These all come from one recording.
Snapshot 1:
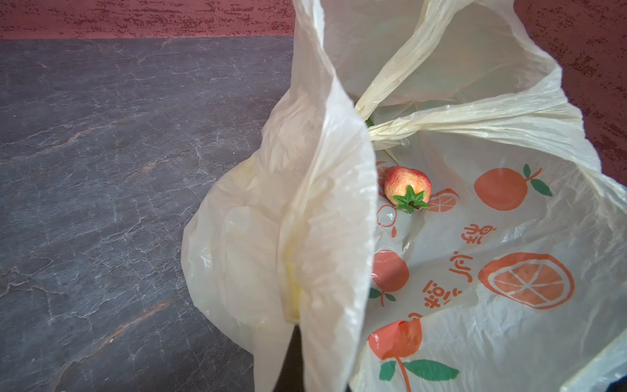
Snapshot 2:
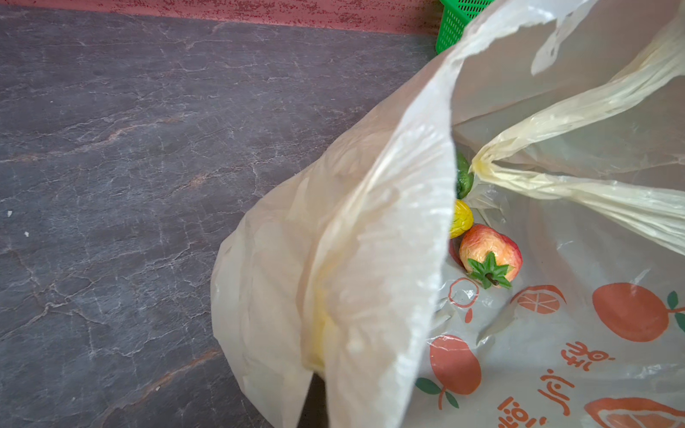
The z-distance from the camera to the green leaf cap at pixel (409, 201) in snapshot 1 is 28.5cm.
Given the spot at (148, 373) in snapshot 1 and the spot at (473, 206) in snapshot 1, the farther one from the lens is the spot at (473, 206) in snapshot 1.
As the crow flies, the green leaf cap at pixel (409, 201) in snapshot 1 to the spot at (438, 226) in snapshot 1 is 4.3cm.
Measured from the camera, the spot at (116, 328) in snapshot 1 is 19.2cm away.
